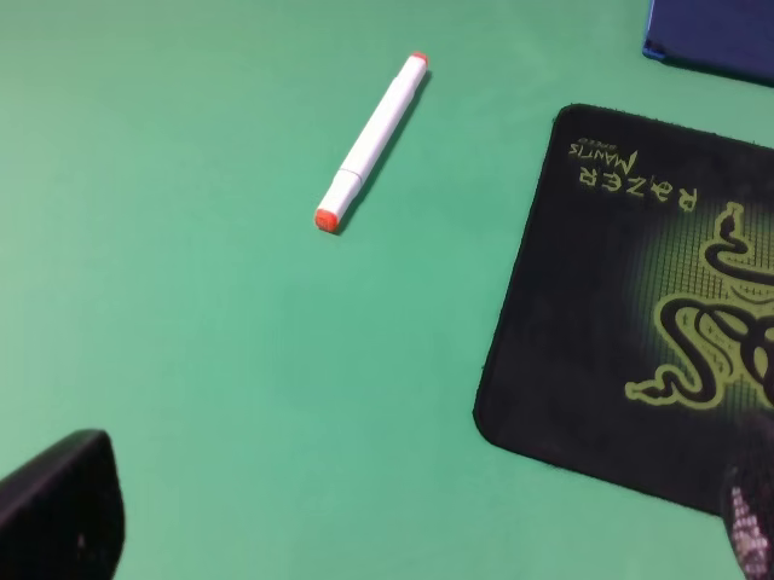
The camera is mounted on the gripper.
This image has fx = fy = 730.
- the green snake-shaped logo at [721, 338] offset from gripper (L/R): right 175 millimeters
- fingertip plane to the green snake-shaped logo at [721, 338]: 255 millimeters
